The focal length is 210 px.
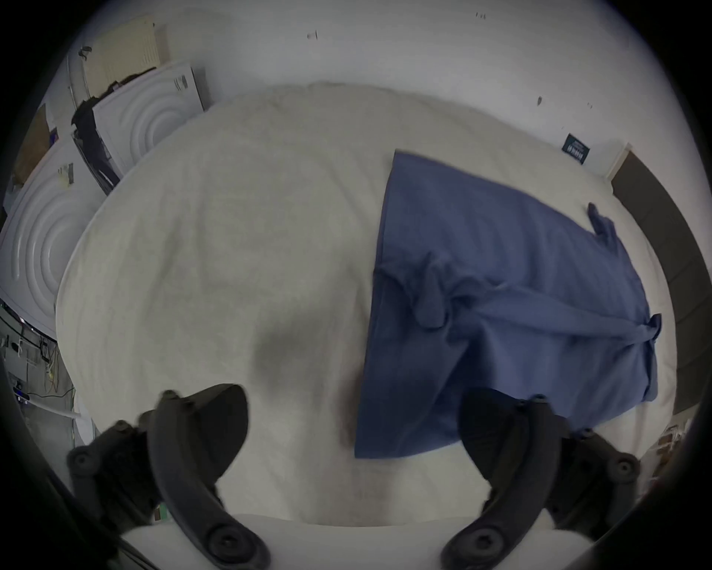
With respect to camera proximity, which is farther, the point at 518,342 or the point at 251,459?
the point at 518,342

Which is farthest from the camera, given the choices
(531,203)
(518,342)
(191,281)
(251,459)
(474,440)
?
(531,203)

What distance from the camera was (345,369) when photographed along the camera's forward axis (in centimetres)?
13.5

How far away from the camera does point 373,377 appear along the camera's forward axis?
0.13 metres

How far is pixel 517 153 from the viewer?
1.115 feet

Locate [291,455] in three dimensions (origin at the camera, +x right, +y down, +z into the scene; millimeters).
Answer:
(-43, 113, 106)

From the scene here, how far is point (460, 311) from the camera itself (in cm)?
14.9

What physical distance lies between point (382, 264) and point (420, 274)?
0.03 m

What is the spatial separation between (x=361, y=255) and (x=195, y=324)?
0.16 metres

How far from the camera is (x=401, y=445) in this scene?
11.1 cm

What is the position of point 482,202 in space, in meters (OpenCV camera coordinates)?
(0.158, -0.105, 0.221)

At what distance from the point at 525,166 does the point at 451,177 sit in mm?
272

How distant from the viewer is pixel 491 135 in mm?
375

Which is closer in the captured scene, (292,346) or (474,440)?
(474,440)

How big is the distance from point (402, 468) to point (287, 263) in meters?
0.18

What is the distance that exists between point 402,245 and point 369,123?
0.31 meters

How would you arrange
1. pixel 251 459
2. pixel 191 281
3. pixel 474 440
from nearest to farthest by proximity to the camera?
pixel 474 440
pixel 251 459
pixel 191 281

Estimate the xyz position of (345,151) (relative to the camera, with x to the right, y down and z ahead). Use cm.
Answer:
(-1.5, -18.9, 25.8)

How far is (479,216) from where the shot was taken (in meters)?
0.21

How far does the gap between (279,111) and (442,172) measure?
42.4 cm

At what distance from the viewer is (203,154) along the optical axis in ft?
0.92

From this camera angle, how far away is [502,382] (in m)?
0.12
